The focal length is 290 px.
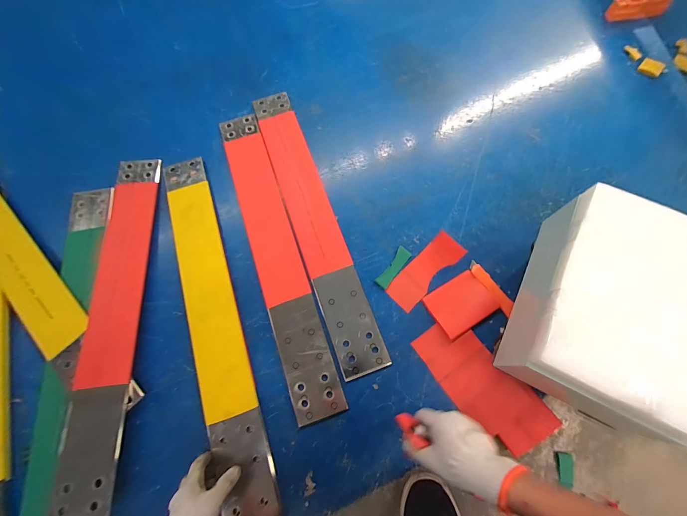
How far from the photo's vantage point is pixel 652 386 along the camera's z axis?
1.172 feet

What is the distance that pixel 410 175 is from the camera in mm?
708

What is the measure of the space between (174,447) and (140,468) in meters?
0.07

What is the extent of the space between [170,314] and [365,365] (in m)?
0.41

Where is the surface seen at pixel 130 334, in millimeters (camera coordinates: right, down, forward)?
(-457, 163, 632)

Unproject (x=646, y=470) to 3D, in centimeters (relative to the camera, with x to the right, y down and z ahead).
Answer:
(53.2, 37.3, 51.6)

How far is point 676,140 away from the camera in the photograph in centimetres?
72.5

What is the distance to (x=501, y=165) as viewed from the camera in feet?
2.33

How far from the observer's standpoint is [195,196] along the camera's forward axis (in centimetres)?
66.9

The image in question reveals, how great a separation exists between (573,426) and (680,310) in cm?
28.1

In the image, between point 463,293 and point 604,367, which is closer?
point 604,367

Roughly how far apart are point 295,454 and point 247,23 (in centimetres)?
114.7

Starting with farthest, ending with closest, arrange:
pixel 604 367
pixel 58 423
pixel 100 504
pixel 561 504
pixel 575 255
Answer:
pixel 58 423
pixel 100 504
pixel 575 255
pixel 604 367
pixel 561 504

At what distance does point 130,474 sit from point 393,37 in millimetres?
1212

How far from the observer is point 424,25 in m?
0.88

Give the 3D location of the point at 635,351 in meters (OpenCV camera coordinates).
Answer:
(0.372, 0.119, 0.374)

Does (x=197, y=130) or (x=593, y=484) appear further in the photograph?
(x=197, y=130)

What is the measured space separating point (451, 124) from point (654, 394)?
2.140 feet

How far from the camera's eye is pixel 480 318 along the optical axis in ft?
1.91

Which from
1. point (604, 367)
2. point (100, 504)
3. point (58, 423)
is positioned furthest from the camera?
point (58, 423)

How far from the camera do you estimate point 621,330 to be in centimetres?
38.6

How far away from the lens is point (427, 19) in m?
0.89

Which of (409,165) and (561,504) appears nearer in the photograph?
(561,504)
